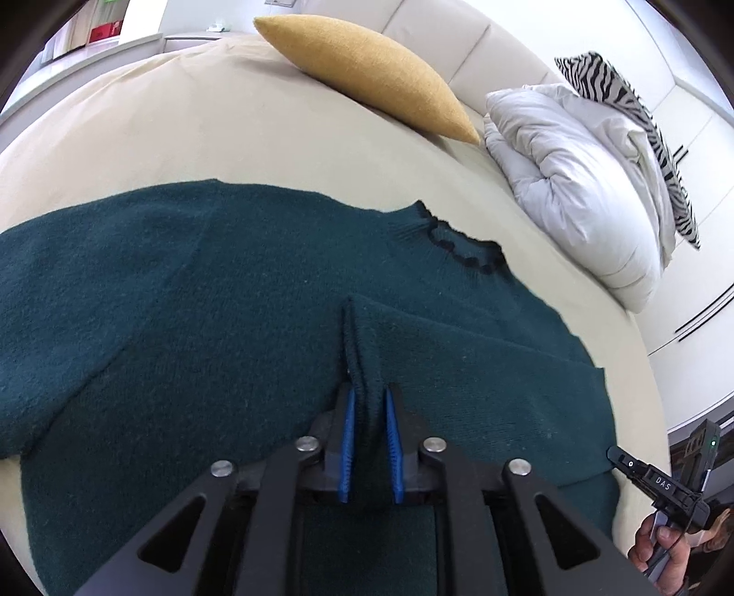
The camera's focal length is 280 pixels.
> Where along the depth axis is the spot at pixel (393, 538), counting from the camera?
about 3.5 inches
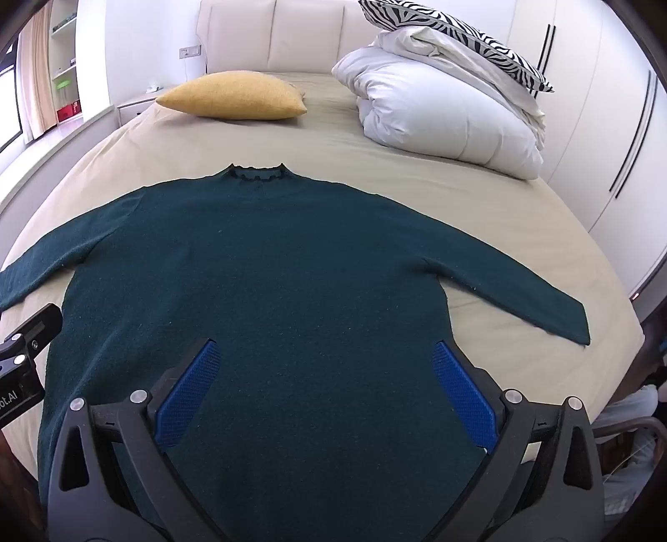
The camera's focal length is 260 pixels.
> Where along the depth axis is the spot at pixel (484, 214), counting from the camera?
about 16.4 inches
